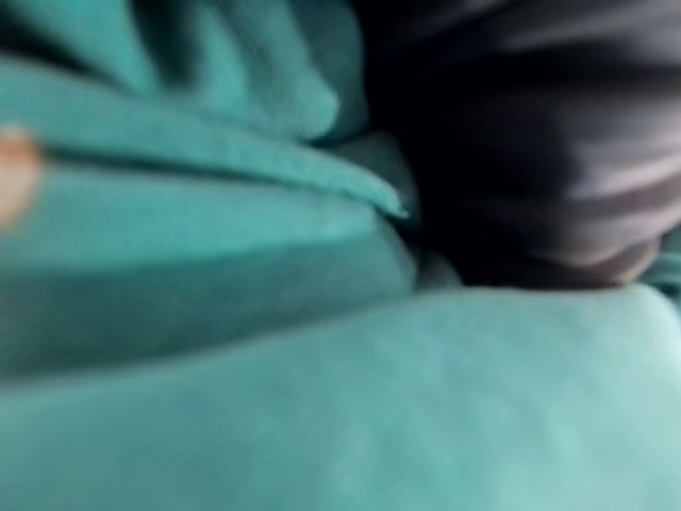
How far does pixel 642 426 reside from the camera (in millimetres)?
89

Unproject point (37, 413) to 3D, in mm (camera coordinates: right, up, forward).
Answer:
(-67, -30, 71)

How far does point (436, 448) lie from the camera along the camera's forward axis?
7.1cm

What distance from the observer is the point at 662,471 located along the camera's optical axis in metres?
0.09

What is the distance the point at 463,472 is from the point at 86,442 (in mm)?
81

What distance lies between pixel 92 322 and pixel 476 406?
0.331 feet

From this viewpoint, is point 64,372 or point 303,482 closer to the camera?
point 303,482

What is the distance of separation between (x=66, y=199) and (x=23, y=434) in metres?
0.06

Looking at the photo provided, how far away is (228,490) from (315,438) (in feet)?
0.10

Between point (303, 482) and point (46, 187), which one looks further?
point (46, 187)

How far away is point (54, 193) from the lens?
88 mm

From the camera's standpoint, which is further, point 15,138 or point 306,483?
point 15,138

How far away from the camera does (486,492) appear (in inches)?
2.75

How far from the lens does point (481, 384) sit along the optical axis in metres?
0.08

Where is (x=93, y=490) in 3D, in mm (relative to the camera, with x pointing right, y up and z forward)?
(-52, -44, 68)

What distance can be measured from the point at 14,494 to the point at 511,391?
10.8 cm

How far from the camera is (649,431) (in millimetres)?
89

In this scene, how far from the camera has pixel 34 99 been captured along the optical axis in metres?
0.09

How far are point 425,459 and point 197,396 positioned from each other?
0.188 ft

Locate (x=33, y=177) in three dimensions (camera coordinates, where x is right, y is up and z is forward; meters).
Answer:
(-0.082, 0.025, 0.086)

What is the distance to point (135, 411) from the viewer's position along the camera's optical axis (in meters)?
0.08
